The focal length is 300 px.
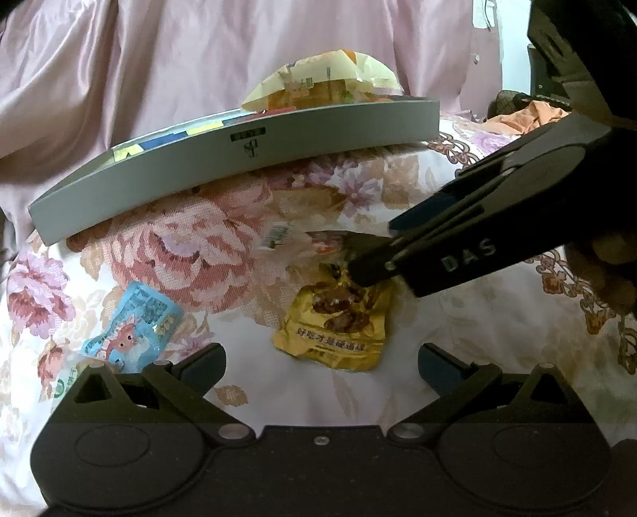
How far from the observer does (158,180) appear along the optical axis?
0.559ft

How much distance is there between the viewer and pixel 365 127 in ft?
0.666

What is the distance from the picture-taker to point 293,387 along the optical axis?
14.8 centimetres

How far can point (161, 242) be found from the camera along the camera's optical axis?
205mm

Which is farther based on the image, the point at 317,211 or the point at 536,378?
the point at 317,211

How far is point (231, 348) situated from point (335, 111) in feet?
0.564

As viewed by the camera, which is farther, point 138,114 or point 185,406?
point 138,114

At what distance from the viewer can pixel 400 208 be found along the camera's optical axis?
25.4cm

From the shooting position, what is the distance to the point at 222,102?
42.5 centimetres

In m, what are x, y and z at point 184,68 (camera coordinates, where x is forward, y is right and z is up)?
(0.376, -0.233, 0.349)

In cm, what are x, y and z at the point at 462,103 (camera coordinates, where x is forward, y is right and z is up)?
(63.8, 38.0, 45.9)

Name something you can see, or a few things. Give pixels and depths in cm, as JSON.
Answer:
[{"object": "yellow snack packet", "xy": [338, 322], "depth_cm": 17.6}, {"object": "dark snack packet", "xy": [338, 241], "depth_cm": 19.5}, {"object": "blue packet", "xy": [131, 322], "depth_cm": 17.1}, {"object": "floral bedspread", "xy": [457, 338], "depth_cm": 16.2}, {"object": "grey tray", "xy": [247, 159], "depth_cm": 18.6}]

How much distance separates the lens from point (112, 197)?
16.2 centimetres

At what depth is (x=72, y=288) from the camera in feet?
0.617

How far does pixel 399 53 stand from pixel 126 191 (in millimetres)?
651

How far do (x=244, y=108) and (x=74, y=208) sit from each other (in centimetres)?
19.5

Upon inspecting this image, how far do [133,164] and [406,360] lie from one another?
0.679ft

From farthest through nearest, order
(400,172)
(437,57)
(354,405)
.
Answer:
(437,57) > (400,172) > (354,405)
